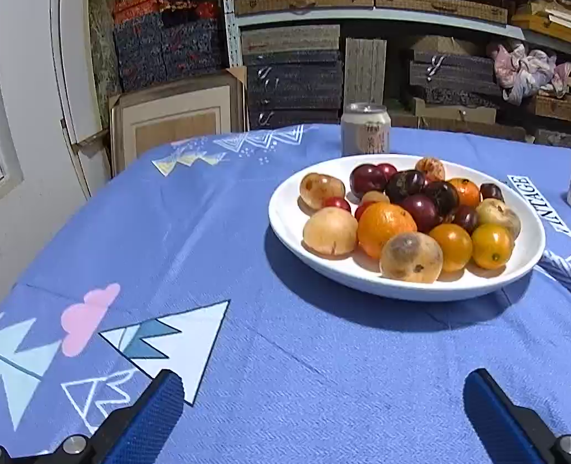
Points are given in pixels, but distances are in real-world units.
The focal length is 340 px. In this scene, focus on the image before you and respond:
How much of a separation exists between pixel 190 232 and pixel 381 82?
3.888 feet

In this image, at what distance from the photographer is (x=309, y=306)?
0.794 ft

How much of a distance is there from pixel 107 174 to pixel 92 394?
1.521 metres

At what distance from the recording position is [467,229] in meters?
0.251

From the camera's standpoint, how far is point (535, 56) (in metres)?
0.974

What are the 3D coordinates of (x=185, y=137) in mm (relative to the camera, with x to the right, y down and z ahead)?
(-414, -393, 1330)

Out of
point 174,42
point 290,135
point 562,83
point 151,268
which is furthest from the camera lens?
point 174,42

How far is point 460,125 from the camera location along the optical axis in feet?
3.977

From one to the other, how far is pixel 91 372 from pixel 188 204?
0.801 ft

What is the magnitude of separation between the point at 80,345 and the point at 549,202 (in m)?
0.543

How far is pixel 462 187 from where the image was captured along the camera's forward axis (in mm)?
296

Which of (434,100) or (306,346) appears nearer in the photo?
(306,346)

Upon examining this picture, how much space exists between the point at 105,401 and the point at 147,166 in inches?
17.65

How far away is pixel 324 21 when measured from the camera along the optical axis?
117.8cm

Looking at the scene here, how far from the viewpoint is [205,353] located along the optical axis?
214 millimetres

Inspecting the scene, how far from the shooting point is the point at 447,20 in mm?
1017

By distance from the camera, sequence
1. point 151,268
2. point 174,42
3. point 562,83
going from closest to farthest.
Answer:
point 151,268 → point 562,83 → point 174,42

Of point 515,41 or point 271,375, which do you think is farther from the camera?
point 515,41

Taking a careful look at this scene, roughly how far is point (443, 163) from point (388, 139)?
7.7 cm

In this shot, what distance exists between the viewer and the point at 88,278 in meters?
0.301

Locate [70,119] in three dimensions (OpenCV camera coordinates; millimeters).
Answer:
(-918, -505, 1189)

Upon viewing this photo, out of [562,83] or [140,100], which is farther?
[140,100]

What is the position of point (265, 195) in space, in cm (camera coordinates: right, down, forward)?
(-2.4, -4.3, 40.5)
